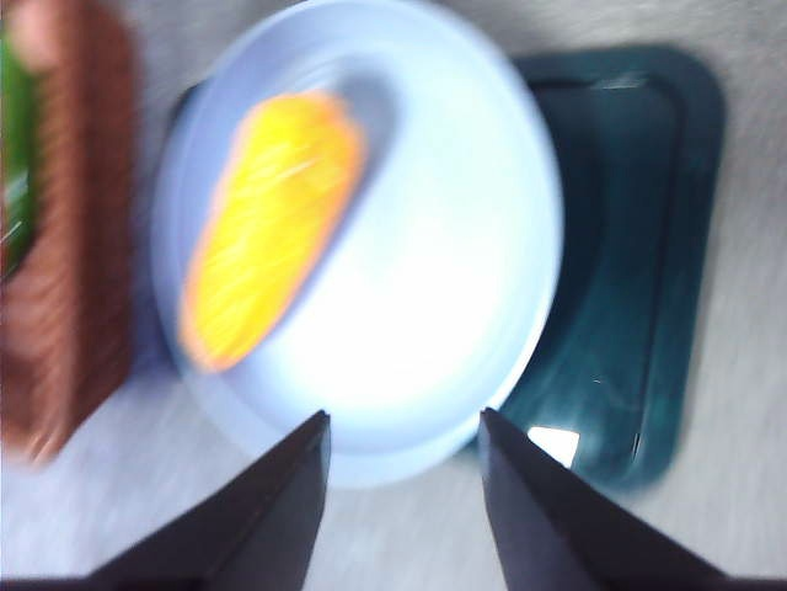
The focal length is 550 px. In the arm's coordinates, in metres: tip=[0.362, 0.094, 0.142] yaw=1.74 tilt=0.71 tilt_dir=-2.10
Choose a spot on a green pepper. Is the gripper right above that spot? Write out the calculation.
Green pepper: pixel (17, 136)
Going straight down, the gripper lands at: (557, 386)
Offset right in the image: about -0.311 m
Offset up in the image: about 0.134 m
Image right, in the arm's axes = (cos(yaw), sin(yaw)) = (cos(1.74), sin(1.74)) = (-0.168, 0.986)
Image up, in the arm's axes = (-sin(yaw), cos(yaw)) = (-0.986, -0.168)
Move = offset right * image right + offset up * image up = -0.311 * (-0.168, 0.986) + 0.134 * (-0.986, -0.168) = (-0.080, -0.329) m
Goal = tip + move = (0.362, 0.094) + (-0.080, -0.329) = (0.282, -0.235) m
Distance to move = sqrt((-0.080)^2 + (-0.329)^2) = 0.339 m
Lined up (within 0.02 m)? 0.339 >= 0.02, so no
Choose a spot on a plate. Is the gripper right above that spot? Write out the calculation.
Plate: pixel (411, 331)
Going straight down, the gripper lands at: (557, 386)
Offset right in the image: about -0.063 m
Offset up in the image: about 0.020 m
Image right, in the arm's axes = (cos(yaw), sin(yaw)) = (cos(1.74), sin(1.74)) = (-0.168, 0.986)
Image up, in the arm's axes = (-sin(yaw), cos(yaw)) = (-0.986, -0.168)
Move = offset right * image right + offset up * image up = -0.063 * (-0.168, 0.986) + 0.020 * (-0.986, -0.168) = (-0.009, -0.065) m
Goal = tip + move = (0.362, 0.094) + (-0.009, -0.065) = (0.353, 0.029) m
Distance to move = sqrt((-0.009)^2 + (-0.065)^2) = 0.066 m
Lined up (within 0.02 m)? 0.066 >= 0.02, so no
